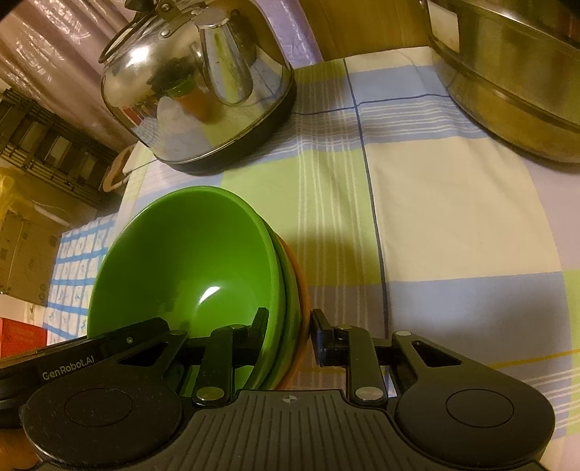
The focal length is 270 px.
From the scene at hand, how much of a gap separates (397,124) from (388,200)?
103 millimetres

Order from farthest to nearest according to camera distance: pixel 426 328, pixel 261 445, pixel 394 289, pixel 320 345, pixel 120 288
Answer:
pixel 394 289 → pixel 426 328 → pixel 120 288 → pixel 320 345 → pixel 261 445

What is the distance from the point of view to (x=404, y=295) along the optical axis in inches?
7.88

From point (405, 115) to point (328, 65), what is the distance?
0.568 ft

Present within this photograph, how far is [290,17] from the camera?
28.3 cm

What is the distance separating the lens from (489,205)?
7.56 inches

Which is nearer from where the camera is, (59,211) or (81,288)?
(81,288)

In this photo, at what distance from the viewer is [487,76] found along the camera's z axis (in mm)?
147

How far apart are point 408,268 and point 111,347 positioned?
0.217 m

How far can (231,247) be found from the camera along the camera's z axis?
16.9cm

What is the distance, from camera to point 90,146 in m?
1.578

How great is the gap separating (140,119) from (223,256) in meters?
0.213

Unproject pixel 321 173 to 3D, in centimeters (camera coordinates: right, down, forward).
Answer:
(3.5, -7.9, 27.3)

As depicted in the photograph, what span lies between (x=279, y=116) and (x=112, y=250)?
0.800ft

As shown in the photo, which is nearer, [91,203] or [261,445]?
[261,445]

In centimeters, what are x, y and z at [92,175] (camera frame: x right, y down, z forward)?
(-150.2, -56.6, 163.3)

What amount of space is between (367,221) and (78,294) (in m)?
1.145

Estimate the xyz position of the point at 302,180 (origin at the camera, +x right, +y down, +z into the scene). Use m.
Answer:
(0.015, -0.073, 0.278)

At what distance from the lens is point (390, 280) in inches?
8.21

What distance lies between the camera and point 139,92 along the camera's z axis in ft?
0.709

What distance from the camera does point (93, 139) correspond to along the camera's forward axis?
5.138 ft

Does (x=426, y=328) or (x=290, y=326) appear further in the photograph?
(x=426, y=328)

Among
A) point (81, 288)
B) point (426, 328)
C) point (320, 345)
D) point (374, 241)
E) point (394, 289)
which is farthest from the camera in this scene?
point (81, 288)
